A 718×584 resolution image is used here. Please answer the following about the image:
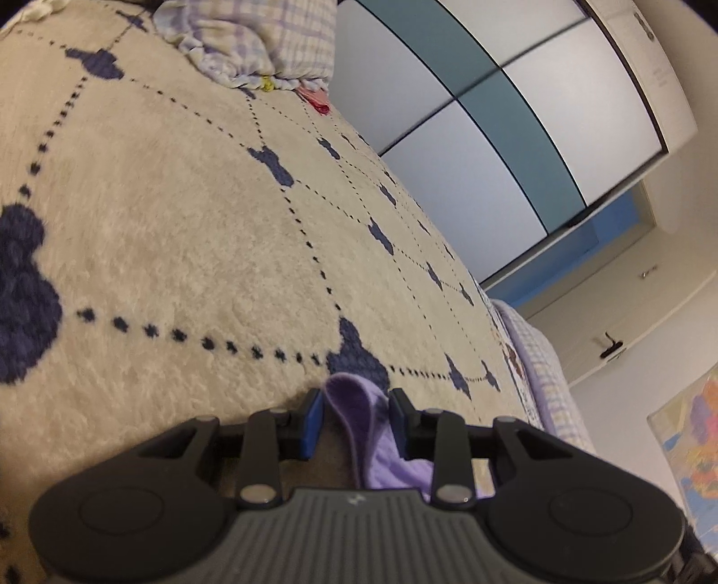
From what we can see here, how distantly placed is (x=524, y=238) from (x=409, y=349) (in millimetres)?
1635

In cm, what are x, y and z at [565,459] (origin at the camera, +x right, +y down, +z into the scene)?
(5.1, 3.5, 6.5)

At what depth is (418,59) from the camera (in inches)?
48.45

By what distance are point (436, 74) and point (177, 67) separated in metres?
1.453

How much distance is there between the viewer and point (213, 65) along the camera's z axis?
330 mm

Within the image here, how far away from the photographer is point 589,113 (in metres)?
1.202

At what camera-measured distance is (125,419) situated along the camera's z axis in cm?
8.6

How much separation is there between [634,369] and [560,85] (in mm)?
1738

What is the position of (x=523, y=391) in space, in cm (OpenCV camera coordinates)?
(44.0, 19.7, 79.0)

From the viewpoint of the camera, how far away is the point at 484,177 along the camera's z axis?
58.60 inches

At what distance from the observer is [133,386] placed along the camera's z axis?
9.5 cm

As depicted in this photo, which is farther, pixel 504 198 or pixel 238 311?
pixel 504 198

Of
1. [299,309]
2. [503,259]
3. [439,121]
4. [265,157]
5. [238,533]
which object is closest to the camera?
[238,533]

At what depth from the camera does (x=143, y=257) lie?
0.412ft

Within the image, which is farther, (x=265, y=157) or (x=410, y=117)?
(x=410, y=117)

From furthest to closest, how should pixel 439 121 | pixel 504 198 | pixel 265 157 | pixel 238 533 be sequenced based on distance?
1. pixel 504 198
2. pixel 439 121
3. pixel 265 157
4. pixel 238 533

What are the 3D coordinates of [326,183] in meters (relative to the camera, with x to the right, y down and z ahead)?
(-0.040, -0.173, 0.414)

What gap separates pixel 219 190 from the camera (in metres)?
0.203

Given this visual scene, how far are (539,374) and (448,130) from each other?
1.172 meters

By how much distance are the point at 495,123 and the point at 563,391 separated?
4.122ft

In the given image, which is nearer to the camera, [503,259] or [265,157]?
[265,157]

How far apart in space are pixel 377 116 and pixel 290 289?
1.526 m

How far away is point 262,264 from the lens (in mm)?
197
